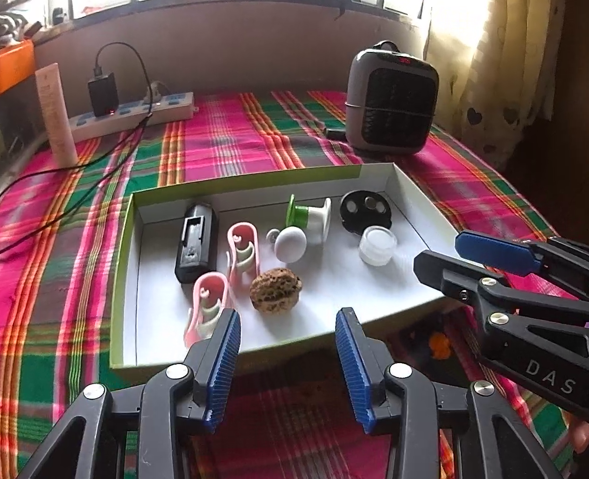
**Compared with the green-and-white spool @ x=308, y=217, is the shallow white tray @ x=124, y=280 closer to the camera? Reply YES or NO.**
YES.

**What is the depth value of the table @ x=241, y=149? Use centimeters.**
Around 32.8 centimeters.

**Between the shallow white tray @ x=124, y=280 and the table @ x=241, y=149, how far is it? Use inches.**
Around 8.7 inches.

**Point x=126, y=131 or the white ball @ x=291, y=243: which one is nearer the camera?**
The white ball @ x=291, y=243.

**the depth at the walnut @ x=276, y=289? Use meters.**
Around 0.162 meters.

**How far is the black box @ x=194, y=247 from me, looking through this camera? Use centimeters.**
Around 18.5 centimeters.

